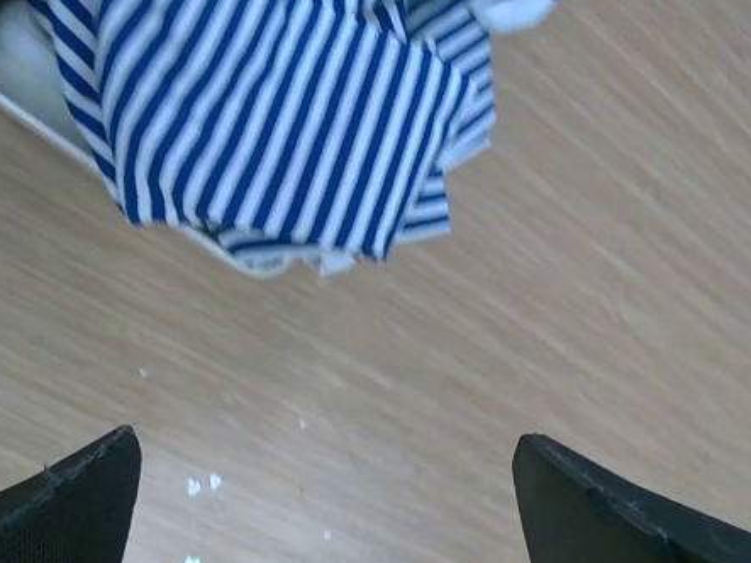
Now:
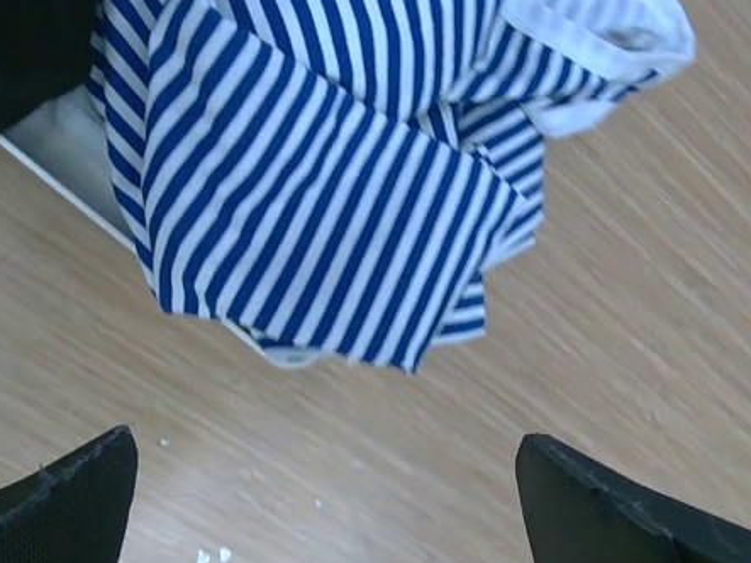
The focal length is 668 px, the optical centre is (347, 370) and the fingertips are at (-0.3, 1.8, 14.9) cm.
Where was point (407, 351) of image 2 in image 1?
[376, 238]
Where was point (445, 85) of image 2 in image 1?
out of view
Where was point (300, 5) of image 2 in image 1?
out of view
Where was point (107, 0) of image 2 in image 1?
out of view
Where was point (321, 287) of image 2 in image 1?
[286, 178]
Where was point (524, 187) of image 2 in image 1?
[475, 81]
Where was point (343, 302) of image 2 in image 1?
[309, 192]
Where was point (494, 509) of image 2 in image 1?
[475, 418]
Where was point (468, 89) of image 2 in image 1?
out of view
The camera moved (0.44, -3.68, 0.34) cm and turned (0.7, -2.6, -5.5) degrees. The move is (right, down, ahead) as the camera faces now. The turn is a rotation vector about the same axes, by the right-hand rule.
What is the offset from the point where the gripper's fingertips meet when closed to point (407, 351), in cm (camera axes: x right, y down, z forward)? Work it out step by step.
Match in image 1: (376, 238)
Lens distortion: small
Without the rotation = (376, 238) rotated by (-0.7, 2.6, 5.5) degrees = (418, 251)
Shift in y = 251 - 351 = -100 px
Pixels from centre = 251 - 370 = -119 px
Depth = (focal length * move down - pixels from centre * move ahead) / shift = (668 * (-3.68) - (-119) * 0.34) / (-100) = (-2458.24 - (-40.46)) / (-100) = -2417.78 / (-100) = 24.2 cm
Right of the camera = (x - centre x) * depth / focal length = (407 - 347) * 24.2 / 668 = 2.2 cm
Down from the camera = (y - centre y) * depth / focal length = (351 - 370) * 24.2 / 668 = -0.7 cm
Offset = (right, down, depth) - fingertips = (2.2, -0.7, 24.2) - (-0.3, 1.8, 14.9) = (2.5, -2.5, 9.3) cm
If I closed now, would that point be between the fingertips? no
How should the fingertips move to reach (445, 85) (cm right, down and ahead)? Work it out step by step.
Match in image 1: out of view, so can't triangulate
Depth ~ 25.0 cm
Right of the camera = (x - centre x) * depth / focal length = (445 - 347) * 25.0 / 668 = 3.7 cm
Down from the camera = (y - centre y) * depth / focal length = (85 - 370) * 25.0 / 668 = -10.7 cm
Offset = (right, down, depth) - fingertips = (3.7, -10.7, 25.0) - (-0.3, 1.8, 14.9) = (4.0, -12.5, 10.1) cm
If I closed now, would that point be between the fingertips? no
